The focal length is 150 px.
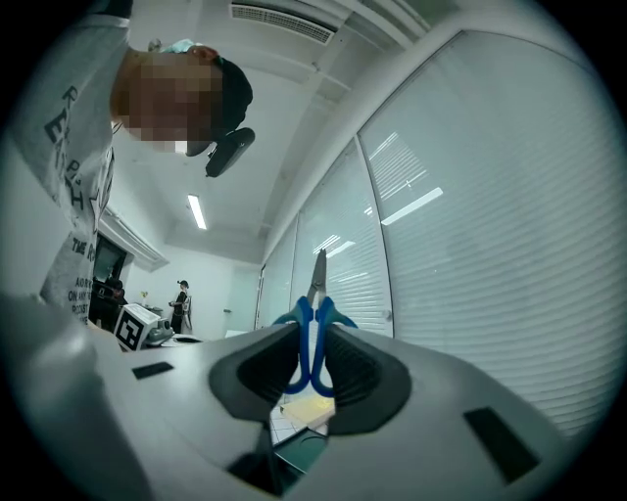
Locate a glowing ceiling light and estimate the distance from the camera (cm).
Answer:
(197, 211), 260.3 cm

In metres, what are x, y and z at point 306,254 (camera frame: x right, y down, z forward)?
(-0.072, 0.043, 1.337)

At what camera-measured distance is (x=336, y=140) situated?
1.286 meters

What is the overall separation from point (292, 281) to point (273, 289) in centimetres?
92.0

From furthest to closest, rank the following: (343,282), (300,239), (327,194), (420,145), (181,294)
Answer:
(181,294) > (300,239) > (327,194) > (343,282) > (420,145)

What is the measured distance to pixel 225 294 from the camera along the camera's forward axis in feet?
12.468

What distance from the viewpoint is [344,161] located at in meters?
1.069

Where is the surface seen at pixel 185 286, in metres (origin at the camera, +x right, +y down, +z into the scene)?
(-3.622, 1.018, 3.321)

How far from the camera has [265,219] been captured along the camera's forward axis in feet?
13.091

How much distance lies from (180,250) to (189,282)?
1.070 meters

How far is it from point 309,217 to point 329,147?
2.694 ft

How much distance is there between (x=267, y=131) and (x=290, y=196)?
118.3 centimetres

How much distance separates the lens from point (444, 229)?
36.1 centimetres

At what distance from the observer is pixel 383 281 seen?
0.521 m

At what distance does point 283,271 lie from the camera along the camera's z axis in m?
1.960

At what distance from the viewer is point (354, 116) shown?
1.038 metres

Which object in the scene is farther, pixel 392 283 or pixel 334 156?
pixel 334 156

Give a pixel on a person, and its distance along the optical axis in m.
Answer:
(182, 303), 3.108 m

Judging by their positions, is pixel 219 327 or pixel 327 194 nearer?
pixel 327 194
